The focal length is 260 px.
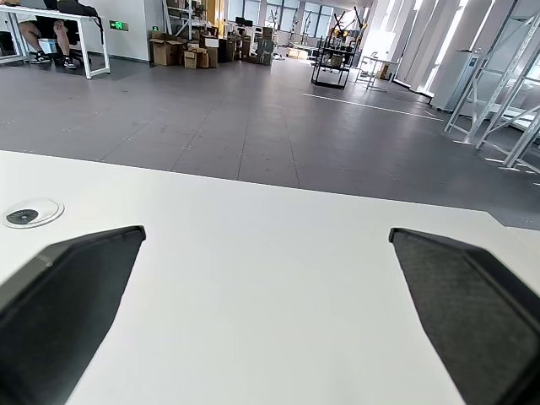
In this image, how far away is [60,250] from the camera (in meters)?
0.062

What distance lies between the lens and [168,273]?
269 mm

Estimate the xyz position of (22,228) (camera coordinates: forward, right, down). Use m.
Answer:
(0.283, -0.276, 0.013)

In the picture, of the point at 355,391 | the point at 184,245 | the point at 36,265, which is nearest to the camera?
the point at 36,265

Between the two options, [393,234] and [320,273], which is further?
[320,273]

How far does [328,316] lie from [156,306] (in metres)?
0.169

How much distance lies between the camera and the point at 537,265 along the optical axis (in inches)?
15.76

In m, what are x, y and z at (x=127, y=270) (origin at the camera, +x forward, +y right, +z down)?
(0.090, -0.050, 0.019)

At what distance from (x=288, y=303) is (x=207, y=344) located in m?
0.089

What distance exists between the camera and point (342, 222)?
0.400 metres

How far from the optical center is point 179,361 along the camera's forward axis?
0.207 metres

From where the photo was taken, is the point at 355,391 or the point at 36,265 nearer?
the point at 36,265

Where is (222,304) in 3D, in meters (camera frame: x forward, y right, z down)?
(0.254, -0.047, 0.087)

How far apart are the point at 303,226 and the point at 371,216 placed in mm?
134

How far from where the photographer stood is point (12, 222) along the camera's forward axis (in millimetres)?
286

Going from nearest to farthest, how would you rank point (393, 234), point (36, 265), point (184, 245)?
1. point (36, 265)
2. point (393, 234)
3. point (184, 245)

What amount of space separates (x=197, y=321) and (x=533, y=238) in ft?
1.961

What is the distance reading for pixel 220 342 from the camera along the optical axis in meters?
0.224

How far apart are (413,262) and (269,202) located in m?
0.327

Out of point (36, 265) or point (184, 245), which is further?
point (184, 245)

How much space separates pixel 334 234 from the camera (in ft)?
1.225

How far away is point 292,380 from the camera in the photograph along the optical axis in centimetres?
21.1

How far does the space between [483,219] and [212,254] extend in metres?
0.509
